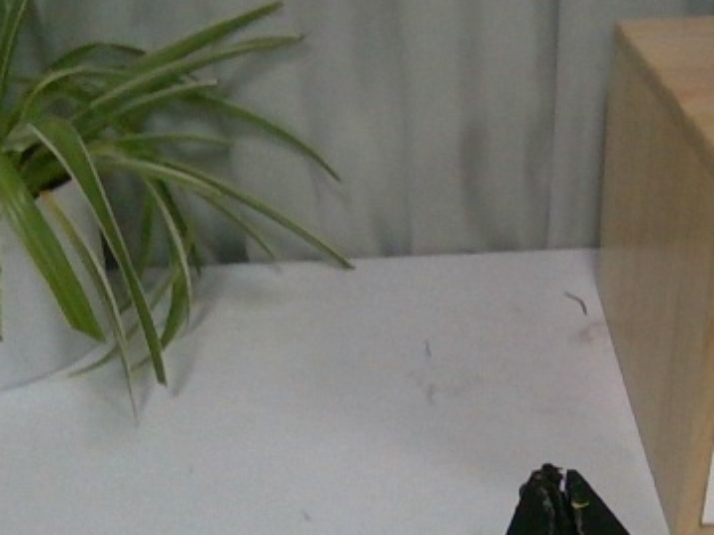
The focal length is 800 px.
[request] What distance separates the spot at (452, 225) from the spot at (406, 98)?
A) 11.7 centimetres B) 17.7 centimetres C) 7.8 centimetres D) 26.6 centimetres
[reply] A
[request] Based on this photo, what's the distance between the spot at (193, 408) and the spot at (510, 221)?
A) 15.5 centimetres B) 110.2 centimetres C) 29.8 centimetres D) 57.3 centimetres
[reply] C
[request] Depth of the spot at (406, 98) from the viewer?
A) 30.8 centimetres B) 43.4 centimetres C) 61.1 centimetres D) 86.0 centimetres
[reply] C
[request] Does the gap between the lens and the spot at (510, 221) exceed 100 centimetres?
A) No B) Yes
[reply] A
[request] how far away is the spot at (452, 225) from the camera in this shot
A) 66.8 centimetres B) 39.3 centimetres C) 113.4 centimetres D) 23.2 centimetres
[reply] A
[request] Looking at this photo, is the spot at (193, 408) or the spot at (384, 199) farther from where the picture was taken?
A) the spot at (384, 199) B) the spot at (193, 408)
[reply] A
